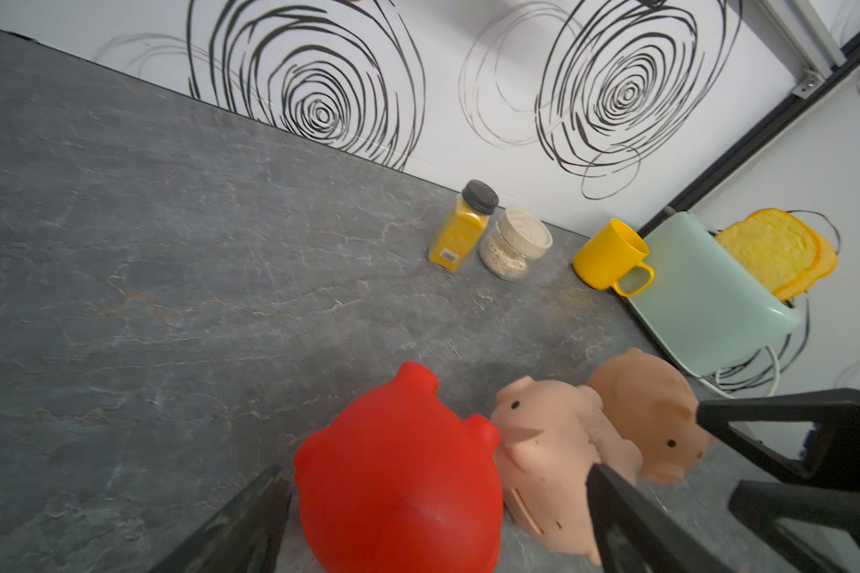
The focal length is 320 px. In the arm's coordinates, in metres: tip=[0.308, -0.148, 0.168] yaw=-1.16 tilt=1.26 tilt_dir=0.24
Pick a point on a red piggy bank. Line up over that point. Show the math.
Red piggy bank: pixel (395, 472)
Where the gripper would land: (354, 520)
Offset right in the picture ≈ 0.013 m
Offset up in the picture ≈ 0.017 m
Picture right, in the arm's axes = (cos(yaw), sin(yaw)) = (cos(-1.16), sin(-1.16)) = (0.399, -0.917)
Picture up, in the arm's axes = (-sin(yaw), cos(yaw)) = (0.917, 0.399)
Move = offset right × picture right + offset up × picture up = 0.013 × (0.399, -0.917) + 0.017 × (0.917, 0.399) = (0.021, -0.005) m
New position = tip + move = (0.308, -0.148) + (0.021, -0.005) = (0.329, -0.153) m
Distance to move = √(0.021² + (-0.005)²) = 0.022 m
Lined up already (within 0.02 m)? 0.022 ≥ 0.02, so no
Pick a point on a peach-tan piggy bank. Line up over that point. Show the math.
Peach-tan piggy bank: pixel (558, 434)
Where the gripper would land: (354, 520)
Offset right in the picture ≈ 0.134 m
Offset up in the picture ≈ 0.055 m
Picture right, in the arm's axes = (cos(yaw), sin(yaw)) = (cos(-1.16), sin(-1.16)) = (0.399, -0.917)
Picture up, in the arm's axes = (-sin(yaw), cos(yaw)) = (0.917, 0.399)
Move = offset right × picture right + offset up × picture up = 0.134 × (0.399, -0.917) + 0.055 × (0.917, 0.399) = (0.104, -0.101) m
New position = tip + move = (0.308, -0.148) + (0.104, -0.101) = (0.412, -0.249) m
Distance to move = √(0.104² + (-0.101)²) = 0.145 m
Lined up already (within 0.02 m)? 0.145 ≥ 0.02, so no
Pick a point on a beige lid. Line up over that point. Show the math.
Beige lid: pixel (522, 230)
Where the gripper would land: (354, 520)
Offset right in the picture ≈ 0.175 m
Offset up in the picture ≈ 0.312 m
Picture right, in the arm's axes = (cos(yaw), sin(yaw)) = (cos(-1.16), sin(-1.16)) = (0.399, -0.917)
Picture up, in the arm's axes = (-sin(yaw), cos(yaw)) = (0.917, 0.399)
Move = offset right × picture right + offset up × picture up = 0.175 × (0.399, -0.917) + 0.312 × (0.917, 0.399) = (0.356, -0.036) m
New position = tip + move = (0.308, -0.148) + (0.356, -0.036) = (0.664, -0.184) m
Distance to move = √(0.356² + (-0.036)²) = 0.358 m
Lined up already (within 0.02 m)? 0.358 ≥ 0.02, so no
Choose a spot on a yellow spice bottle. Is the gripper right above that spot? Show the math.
Yellow spice bottle: pixel (462, 229)
Where the gripper would land: (354, 520)
Offset right in the picture ≈ 0.088 m
Offset up in the picture ≈ 0.276 m
Picture right, in the arm's axes = (cos(yaw), sin(yaw)) = (cos(-1.16), sin(-1.16)) = (0.399, -0.917)
Picture up, in the arm's axes = (-sin(yaw), cos(yaw)) = (0.917, 0.399)
Move = offset right × picture right + offset up × picture up = 0.088 × (0.399, -0.917) + 0.276 × (0.917, 0.399) = (0.288, 0.029) m
New position = tip + move = (0.308, -0.148) + (0.288, 0.029) = (0.596, -0.119) m
Distance to move = √(0.288² + 0.029²) = 0.289 m
Lined up (within 0.02 m)? 0.289 ≥ 0.02, so no
